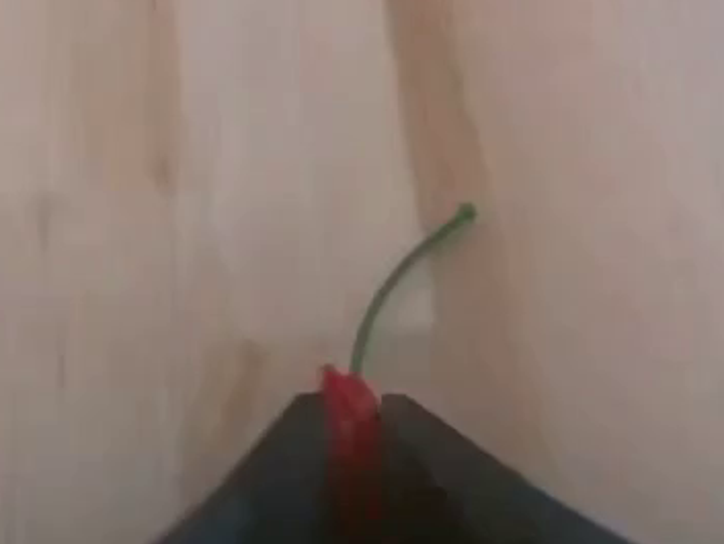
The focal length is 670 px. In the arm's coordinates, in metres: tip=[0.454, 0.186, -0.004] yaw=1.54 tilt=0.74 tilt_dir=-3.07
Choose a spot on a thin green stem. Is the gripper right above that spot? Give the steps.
Thin green stem: at (384, 288)
Where the gripper would land: (358, 420)
Gap right in the image: about 0.005 m
Gap up in the image: about 0.025 m
Image right, in the arm's axes = (cos(yaw), sin(yaw)) = (cos(1.54), sin(1.54)) = (0.031, 1.000)
Image up, in the arm's axes = (-sin(yaw), cos(yaw)) = (-1.000, 0.031)
Move = gap right * image right + gap up * image up = 0.005 * (0.031, 1.000) + 0.025 * (-1.000, 0.031) = (-0.025, 0.006) m
Target = tip + move = (0.454, 0.186) + (-0.025, 0.006) = (0.429, 0.192) m
Length of the move = sqrt((-0.025)^2 + 0.006^2) = 0.026 m
Lined up (within 0.02 m)? 0.026 >= 0.02, so no
